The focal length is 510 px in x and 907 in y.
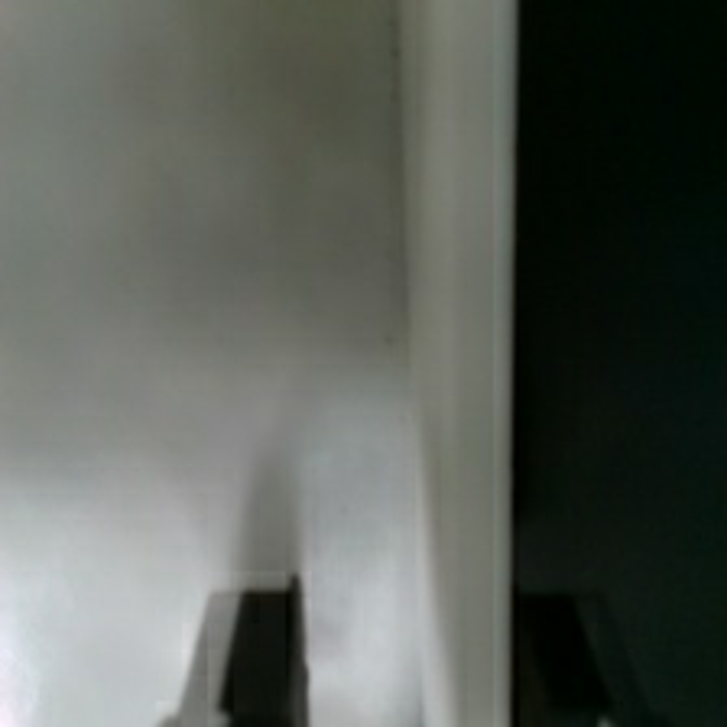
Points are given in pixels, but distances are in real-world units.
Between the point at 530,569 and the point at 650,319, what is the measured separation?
0.117 ft

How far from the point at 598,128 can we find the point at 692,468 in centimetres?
4.7

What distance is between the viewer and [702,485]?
4.16 inches

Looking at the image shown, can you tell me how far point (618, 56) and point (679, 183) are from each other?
1.8 cm

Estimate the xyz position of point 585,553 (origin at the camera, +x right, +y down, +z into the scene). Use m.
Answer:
(0.044, 0.023, 0.105)

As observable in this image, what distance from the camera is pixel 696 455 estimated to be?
0.104m

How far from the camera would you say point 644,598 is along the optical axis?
0.110 m

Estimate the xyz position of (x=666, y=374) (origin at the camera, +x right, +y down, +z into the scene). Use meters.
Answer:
(0.058, 0.002, 0.099)

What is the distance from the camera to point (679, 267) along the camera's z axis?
0.312 feet

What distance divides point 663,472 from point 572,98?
0.048 m

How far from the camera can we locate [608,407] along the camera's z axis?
9.9 centimetres

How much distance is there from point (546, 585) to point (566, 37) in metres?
0.060

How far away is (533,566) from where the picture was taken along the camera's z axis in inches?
4.14

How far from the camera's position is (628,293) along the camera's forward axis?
0.095m

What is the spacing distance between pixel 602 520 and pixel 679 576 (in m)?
0.021

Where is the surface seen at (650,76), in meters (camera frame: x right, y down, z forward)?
(0.048, -0.027, 0.088)

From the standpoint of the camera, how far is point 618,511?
10.4 cm

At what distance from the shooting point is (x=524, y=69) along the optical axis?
8.5 cm
